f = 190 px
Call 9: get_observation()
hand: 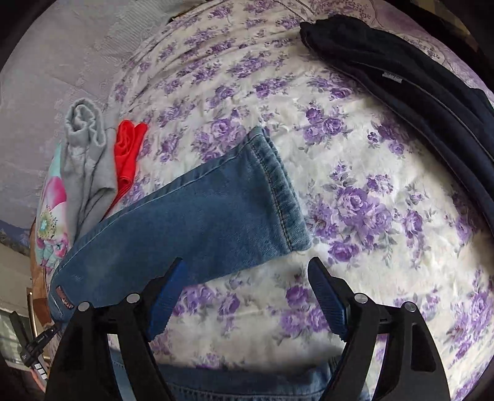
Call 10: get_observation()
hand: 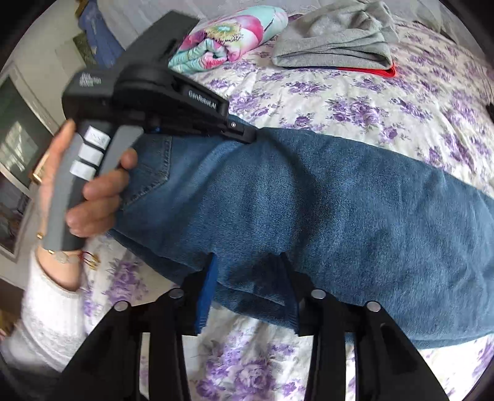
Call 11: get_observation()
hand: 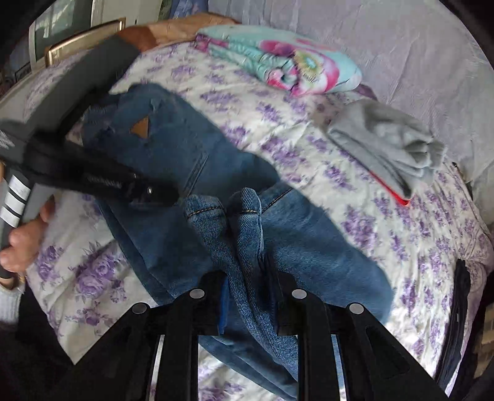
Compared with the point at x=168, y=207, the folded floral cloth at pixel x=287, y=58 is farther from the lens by 5.7 inches.
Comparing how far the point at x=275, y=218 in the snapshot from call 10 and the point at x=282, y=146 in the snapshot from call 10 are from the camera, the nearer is the point at x=275, y=218 in the snapshot from call 10.
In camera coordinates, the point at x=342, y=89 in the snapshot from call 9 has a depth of 6.2 inches.
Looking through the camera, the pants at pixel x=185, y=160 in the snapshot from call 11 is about 7.3 inches away.
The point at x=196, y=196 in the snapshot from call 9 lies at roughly 6.8 inches from the camera.
